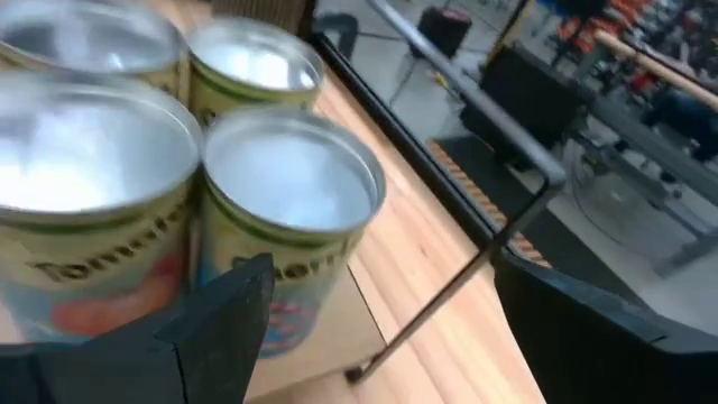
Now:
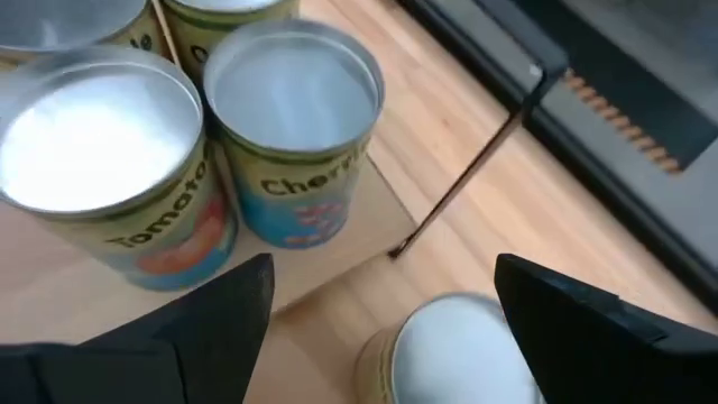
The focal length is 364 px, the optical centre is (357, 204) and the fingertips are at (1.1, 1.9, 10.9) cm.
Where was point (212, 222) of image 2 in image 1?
[165, 282]
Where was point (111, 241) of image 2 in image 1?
[36, 266]
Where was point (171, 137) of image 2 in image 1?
[152, 176]
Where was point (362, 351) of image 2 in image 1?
out of view
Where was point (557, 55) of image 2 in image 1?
[558, 169]
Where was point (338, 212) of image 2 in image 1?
[305, 318]
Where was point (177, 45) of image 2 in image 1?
[191, 103]
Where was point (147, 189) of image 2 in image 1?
[110, 207]
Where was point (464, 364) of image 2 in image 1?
out of view
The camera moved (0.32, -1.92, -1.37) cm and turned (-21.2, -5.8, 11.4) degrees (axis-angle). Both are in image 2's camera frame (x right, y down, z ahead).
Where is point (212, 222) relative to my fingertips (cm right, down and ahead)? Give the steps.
Match in image 1: (165, 282)
Lens distortion: small
With the camera's turn undone = (165, 282) rotated by (21.2, 5.8, -11.4) degrees = (219, 177)
Disparity in y = 177 − 222 = -45 px
Pixels from centre = 177 − 204 = -27 px
Depth = (focal length × move down − pixels from centre × move ahead) / disparity = (364 × (-1.92) − (-27) × (-1.37)) / (-45) = (-698.88 − 36.99) / (-45) = -735.87 / (-45) = 16.4 cm
Right of the camera = (x − centre x) × depth / focal length = (212 − 357) × 16.4 / 364 = -6.5 cm
Down from the camera = (y − centre y) × depth / focal length = (222 − 204) × 16.4 / 364 = 0.8 cm
Offset = (right, down, depth) − fingertips = (-6.5, 0.8, 16.4) − (1.1, 1.9, 10.9) = (-7.6, -1.1, 5.5) cm
If I closed now, would that point be between the fingertips? no
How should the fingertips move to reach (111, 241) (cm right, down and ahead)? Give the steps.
Match in image 1: (36, 266)
Lens distortion: small
With the camera's turn undone = (36, 266) rotated by (21.2, 5.8, -11.4) degrees = (106, 185)
Disparity in y = 185 − 241 = -56 px
Pixels from centre = 185 − 204 = -19 px
Depth = (focal length × move down − pixels from centre × move ahead) / disparity = (364 × (-1.92) − (-19) × (-1.37)) / (-56) = (-698.88 − 26.03) / (-56) = -724.91 / (-56) = 12.9 cm
Right of the camera = (x − centre x) × depth / focal length = (111 − 357) × 12.9 / 364 = -8.7 cm
Down from the camera = (y − centre y) × depth / focal length = (241 − 204) × 12.9 / 364 = 1.3 cm
Offset = (right, down, depth) − fingertips = (-8.7, 1.3, 12.9) − (1.1, 1.9, 10.9) = (-9.8, -0.6, 2.0) cm
If I closed now, would that point be between the fingertips? no
